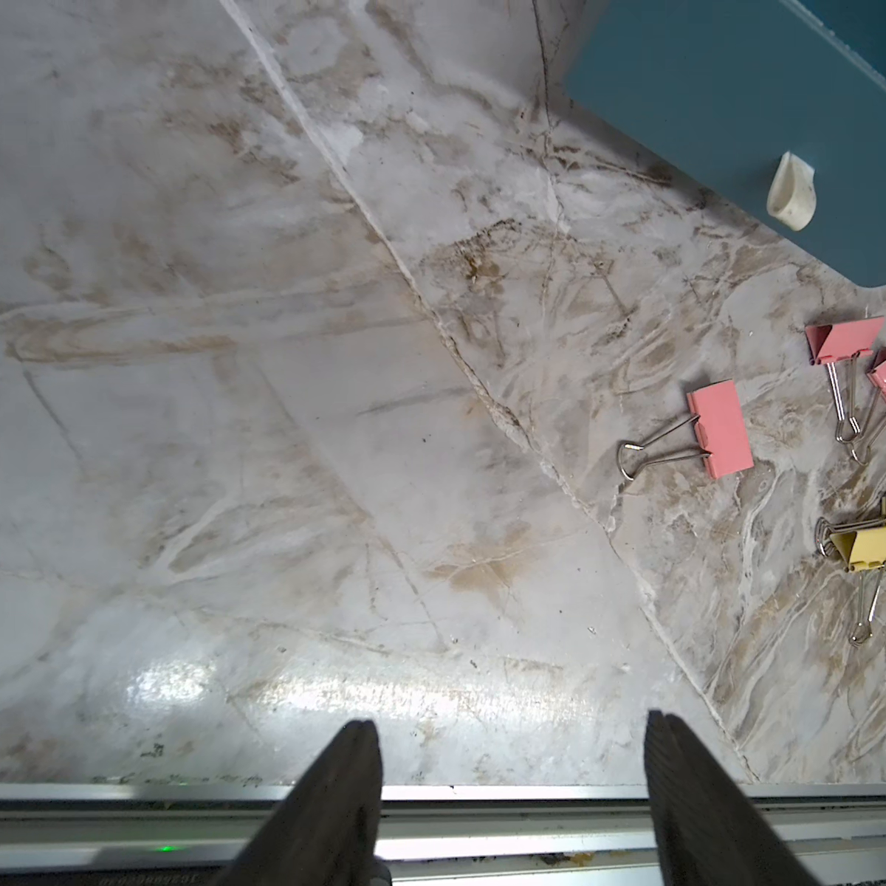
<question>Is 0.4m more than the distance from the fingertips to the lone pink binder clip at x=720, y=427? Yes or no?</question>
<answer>Yes.</answer>
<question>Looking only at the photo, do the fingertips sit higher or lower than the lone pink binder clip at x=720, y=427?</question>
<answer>Lower.</answer>
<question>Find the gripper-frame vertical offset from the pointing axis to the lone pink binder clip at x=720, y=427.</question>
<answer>Down by 0.026m.</answer>
